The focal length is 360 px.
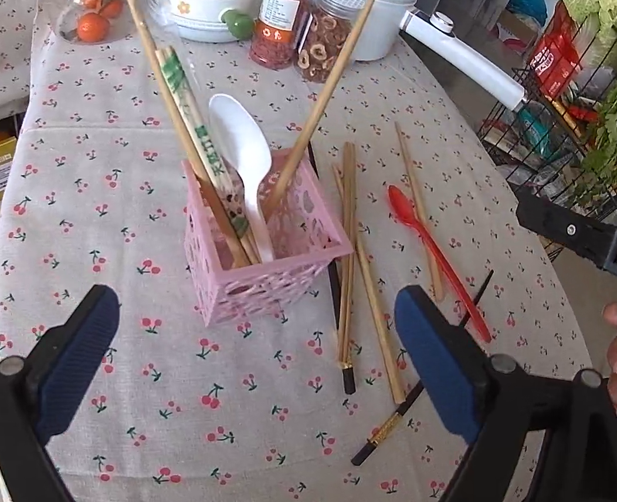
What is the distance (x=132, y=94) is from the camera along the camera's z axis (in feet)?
1.024

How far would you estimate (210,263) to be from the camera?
0.541 feet

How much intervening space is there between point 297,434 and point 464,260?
9.45 inches

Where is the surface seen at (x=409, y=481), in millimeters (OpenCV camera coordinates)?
(83, 181, 231)

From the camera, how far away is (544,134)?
485 millimetres

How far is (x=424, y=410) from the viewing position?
265 mm

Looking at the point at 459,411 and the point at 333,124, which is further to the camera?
the point at 333,124

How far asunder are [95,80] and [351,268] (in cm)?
32.3

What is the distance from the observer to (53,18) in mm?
292

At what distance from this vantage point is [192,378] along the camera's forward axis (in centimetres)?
22.5

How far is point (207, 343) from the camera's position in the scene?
9.43 inches

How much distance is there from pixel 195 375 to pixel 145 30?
0.211 meters

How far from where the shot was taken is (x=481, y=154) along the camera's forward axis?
46.7 cm

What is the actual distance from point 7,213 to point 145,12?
32.7 centimetres

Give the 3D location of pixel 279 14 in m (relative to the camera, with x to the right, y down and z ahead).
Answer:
(-0.025, -0.260, 0.338)

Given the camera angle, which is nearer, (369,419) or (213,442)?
(213,442)

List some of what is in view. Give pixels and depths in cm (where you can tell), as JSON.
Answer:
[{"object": "pink perforated plastic utensil basket", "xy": [265, 256]}, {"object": "worktop", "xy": [166, 438], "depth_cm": 19.9}, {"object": "white plastic spoon", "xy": [245, 174], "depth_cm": 19.6}]

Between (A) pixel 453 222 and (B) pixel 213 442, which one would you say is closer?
(B) pixel 213 442
